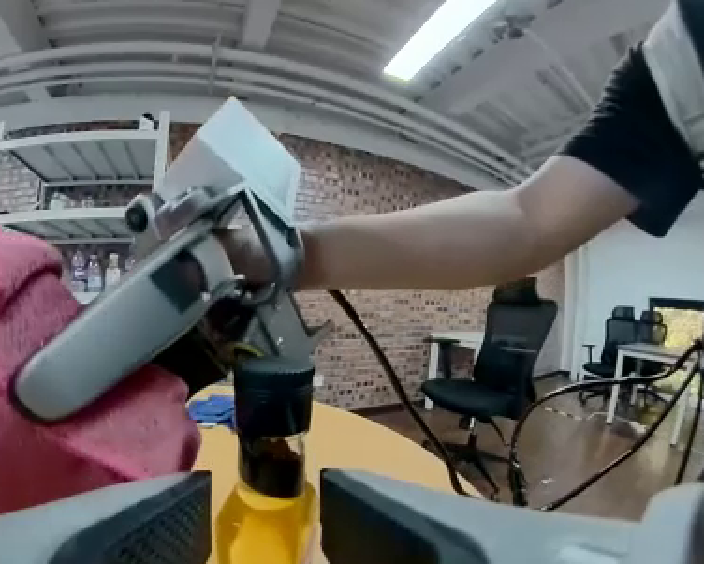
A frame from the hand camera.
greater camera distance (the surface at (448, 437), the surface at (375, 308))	The surface at (375, 308)
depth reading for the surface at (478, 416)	1.36 meters
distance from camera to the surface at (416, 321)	2.79 meters
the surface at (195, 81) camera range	1.63 meters
